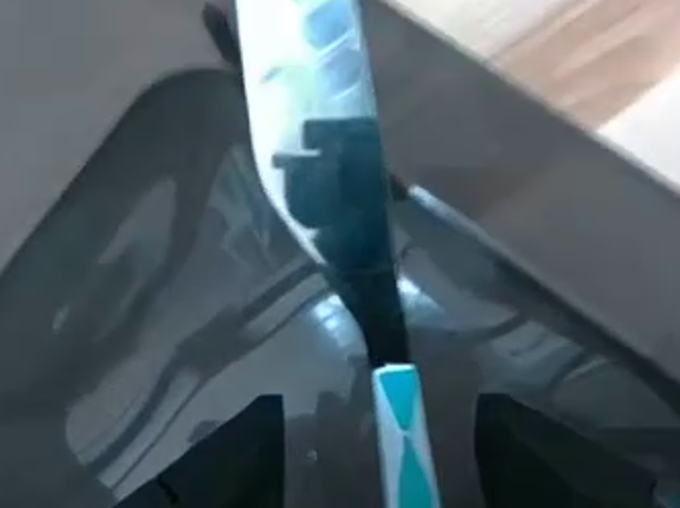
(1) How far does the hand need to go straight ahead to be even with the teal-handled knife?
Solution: ~1.6 cm.
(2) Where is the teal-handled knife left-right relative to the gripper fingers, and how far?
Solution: Left 1.1 cm.
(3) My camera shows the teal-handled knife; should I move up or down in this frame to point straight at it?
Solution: Up.
